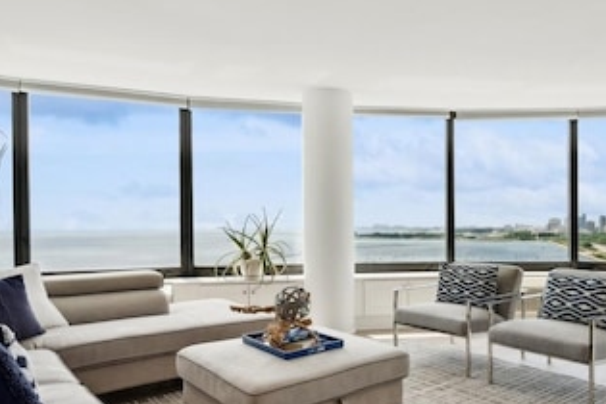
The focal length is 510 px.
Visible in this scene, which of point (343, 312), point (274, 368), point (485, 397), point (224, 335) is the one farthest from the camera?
point (343, 312)

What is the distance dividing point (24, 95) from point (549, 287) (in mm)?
5131

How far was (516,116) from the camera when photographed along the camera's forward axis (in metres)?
5.86

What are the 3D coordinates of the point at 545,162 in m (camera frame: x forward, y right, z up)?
(5.91, 3.01, 0.49)

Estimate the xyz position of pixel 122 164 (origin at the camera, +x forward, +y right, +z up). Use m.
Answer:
(5.84, -1.82, 0.37)

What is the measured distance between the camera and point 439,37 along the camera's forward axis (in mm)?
3639

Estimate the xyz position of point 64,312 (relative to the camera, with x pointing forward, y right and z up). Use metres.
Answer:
(4.09, -1.70, -0.84)

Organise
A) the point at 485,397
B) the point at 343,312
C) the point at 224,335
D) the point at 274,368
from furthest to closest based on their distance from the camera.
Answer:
the point at 343,312, the point at 224,335, the point at 485,397, the point at 274,368

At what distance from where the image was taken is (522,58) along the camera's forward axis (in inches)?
156

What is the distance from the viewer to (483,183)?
6.04 metres

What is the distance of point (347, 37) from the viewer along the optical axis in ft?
12.5

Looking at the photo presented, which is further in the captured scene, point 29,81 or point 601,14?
point 29,81

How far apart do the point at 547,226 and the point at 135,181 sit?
15.7 ft

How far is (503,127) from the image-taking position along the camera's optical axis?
6.04 meters

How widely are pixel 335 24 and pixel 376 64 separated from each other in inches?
36.9

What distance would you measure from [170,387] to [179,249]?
2.26m

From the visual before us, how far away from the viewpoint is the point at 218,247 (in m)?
6.01

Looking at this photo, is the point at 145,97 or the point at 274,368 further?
the point at 145,97

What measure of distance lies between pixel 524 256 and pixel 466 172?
1293 mm

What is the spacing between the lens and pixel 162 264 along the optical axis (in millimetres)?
5935

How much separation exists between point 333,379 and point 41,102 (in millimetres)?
4388

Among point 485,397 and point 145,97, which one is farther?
point 145,97

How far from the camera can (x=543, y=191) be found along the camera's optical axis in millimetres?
5900
